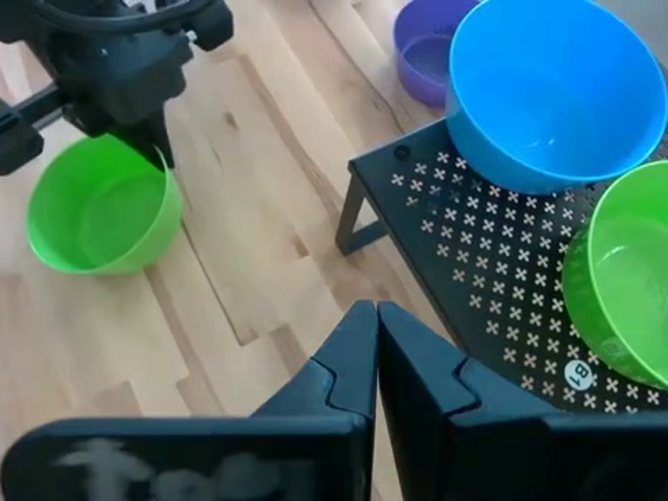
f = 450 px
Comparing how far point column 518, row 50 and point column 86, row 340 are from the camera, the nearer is point column 518, row 50.
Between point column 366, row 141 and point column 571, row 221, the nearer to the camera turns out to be point column 571, row 221.
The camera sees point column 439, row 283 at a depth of 242 millimeters.
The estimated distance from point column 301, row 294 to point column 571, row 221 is 216 millimeters.
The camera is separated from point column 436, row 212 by 255 millimeters.
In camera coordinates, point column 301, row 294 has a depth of 388 millimeters.
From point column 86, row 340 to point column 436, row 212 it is 292 millimeters.
